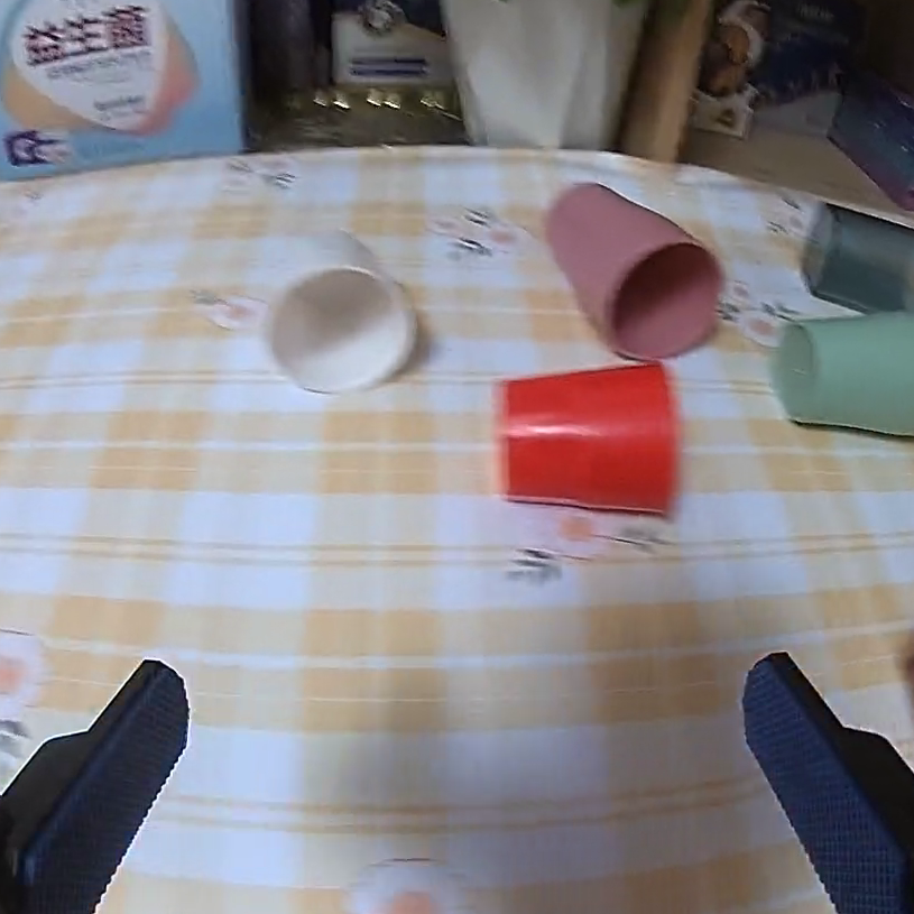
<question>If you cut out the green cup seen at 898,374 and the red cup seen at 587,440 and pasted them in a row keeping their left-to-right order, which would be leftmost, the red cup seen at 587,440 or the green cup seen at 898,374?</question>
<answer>The red cup.</answer>
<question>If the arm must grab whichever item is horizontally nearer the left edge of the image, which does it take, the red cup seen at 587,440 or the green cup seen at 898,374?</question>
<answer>The red cup.</answer>
